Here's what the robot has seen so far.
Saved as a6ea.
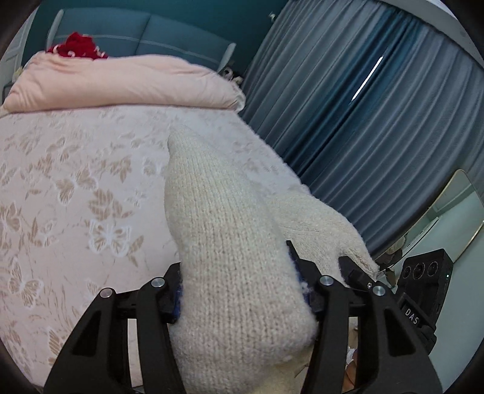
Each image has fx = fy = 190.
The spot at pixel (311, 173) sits 5 ft from the camera.
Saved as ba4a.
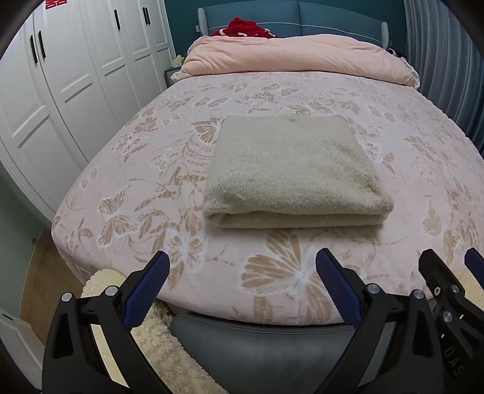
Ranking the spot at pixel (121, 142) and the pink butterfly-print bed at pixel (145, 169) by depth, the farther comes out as the spot at pixel (121, 142).
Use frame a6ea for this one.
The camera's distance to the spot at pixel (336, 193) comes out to 5 ft.
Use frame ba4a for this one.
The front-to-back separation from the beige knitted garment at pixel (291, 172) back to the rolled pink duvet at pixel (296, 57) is 2 ft.
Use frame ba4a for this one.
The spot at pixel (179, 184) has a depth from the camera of 1 ft.
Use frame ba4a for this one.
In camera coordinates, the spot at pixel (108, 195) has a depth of 1 ft.
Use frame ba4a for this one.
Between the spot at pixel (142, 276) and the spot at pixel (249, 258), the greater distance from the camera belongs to the spot at pixel (249, 258).
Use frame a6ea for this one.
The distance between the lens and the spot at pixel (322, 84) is 4 ft.
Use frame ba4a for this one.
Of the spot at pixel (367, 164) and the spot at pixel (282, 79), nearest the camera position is the spot at pixel (367, 164).
